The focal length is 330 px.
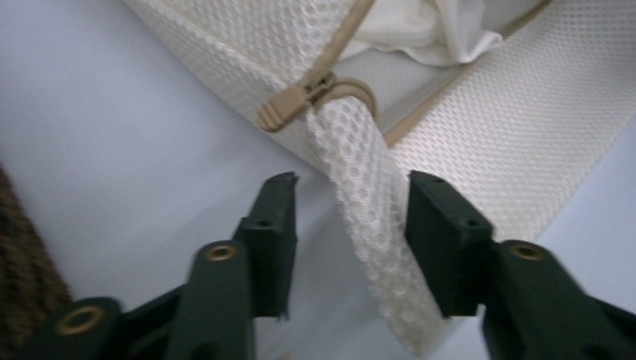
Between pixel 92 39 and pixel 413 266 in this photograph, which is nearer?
pixel 413 266

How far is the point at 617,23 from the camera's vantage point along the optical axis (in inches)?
7.84

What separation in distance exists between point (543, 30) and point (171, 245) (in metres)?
0.239

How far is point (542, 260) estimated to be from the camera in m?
0.063

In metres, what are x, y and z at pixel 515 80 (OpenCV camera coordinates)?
(0.110, -0.056, 0.181)

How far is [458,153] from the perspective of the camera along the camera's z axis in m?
0.146

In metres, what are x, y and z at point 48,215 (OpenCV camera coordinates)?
(-0.106, 0.014, 0.127)

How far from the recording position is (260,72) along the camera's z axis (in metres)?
0.093

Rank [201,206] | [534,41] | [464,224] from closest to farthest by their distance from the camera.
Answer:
[464,224], [201,206], [534,41]

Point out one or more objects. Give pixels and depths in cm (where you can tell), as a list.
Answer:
- zipper slider [296, 102]: 8.7 cm
- mesh pull strap [368, 225]

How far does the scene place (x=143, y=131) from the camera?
0.149m

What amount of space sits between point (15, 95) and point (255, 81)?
0.461 ft

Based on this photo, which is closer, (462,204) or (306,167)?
(462,204)

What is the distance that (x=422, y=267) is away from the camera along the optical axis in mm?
83

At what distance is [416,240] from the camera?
0.284ft

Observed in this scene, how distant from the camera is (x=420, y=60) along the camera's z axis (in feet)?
0.603

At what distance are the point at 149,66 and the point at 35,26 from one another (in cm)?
7.5

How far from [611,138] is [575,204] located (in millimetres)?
46
